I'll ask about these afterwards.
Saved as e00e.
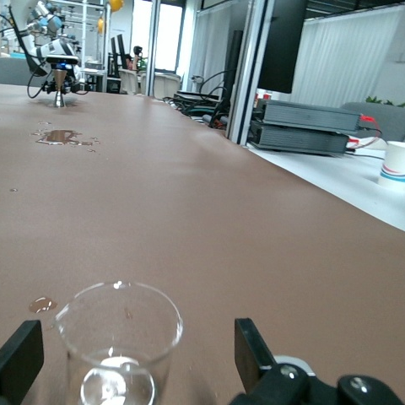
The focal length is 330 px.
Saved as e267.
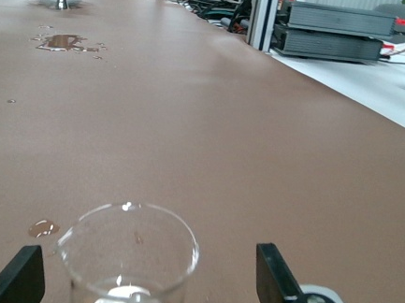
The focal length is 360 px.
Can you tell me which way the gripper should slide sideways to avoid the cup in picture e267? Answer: Right.
